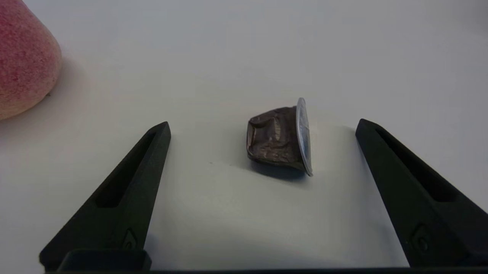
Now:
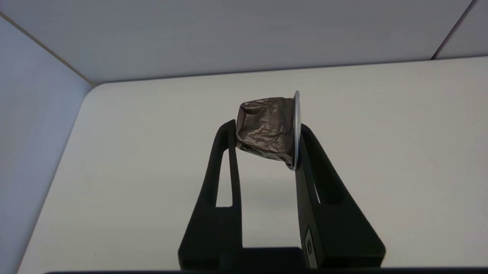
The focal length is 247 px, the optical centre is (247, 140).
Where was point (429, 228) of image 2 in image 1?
[228, 30]
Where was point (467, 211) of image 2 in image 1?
[275, 24]
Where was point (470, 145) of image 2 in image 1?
out of view
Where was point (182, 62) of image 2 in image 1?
out of view
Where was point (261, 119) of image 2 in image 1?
moved
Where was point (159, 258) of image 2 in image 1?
out of view
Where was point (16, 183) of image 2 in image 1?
out of view
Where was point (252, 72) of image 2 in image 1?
out of view
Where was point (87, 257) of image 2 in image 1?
out of view
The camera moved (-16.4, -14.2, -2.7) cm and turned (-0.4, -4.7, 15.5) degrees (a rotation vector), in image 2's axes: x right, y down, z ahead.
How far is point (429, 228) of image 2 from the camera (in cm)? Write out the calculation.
Same point in image 1: (228, 30)
Lens distortion: small
Without the rotation = (228, 30) rotated by (0.4, 4.7, -15.5) degrees = (219, 35)
Parallax in x = 219 - 429 = -210 px
Pixels from centre = 219 - 247 = -28 px
Depth = (focal length · move right - pixels from centre · move ahead) / parallax = (247 · (-16.4) - (-28) · (-2.7)) / (-210) = (-4050.8 - 75.6) / (-210) = -4126.4 / (-210) = 19.6 cm
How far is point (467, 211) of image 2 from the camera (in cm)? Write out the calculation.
Same point in image 1: (275, 24)
Lens distortion: small
Without the rotation = (275, 24) rotated by (0.4, 4.7, -15.5) degrees = (263, 15)
Parallax in x = 263 - 467 = -204 px
Pixels from centre = 263 - 247 = 16 px
Depth = (focal length · move right - pixels from centre · move ahead) / parallax = (247 · (-16.4) - 16 · (-2.7)) / (-204) = (-4050.8 - (-43.2)) / (-204) = -4007.6 / (-204) = 19.6 cm
